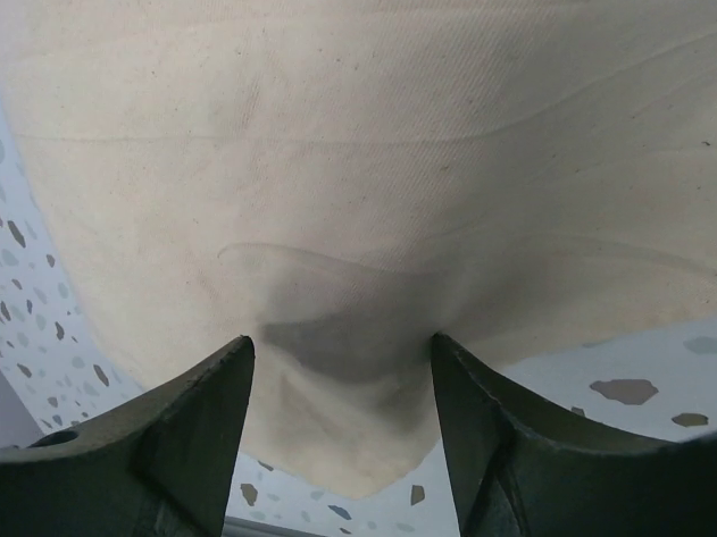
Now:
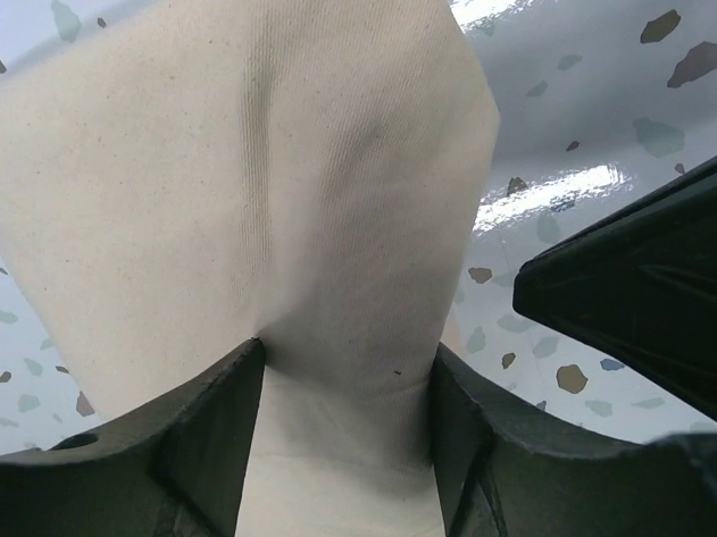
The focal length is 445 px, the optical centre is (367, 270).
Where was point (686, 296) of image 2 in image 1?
moved
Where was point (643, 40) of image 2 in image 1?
out of view
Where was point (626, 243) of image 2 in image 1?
moved
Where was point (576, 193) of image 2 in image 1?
out of view
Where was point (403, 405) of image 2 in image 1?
moved
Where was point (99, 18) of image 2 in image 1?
out of view
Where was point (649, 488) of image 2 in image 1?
on the gripper
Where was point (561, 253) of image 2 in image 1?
moved
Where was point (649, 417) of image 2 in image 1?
out of view
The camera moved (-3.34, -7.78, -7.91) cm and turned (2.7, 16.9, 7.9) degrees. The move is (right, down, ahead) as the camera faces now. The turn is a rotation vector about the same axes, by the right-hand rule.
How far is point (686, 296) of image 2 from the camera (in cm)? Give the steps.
Same point in image 1: it moved, so can't triangulate
Estimated depth ≈ 8.9 cm
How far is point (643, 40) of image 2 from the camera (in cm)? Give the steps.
Same point in image 1: out of view, so can't triangulate
Estimated depth ≈ 16.6 cm
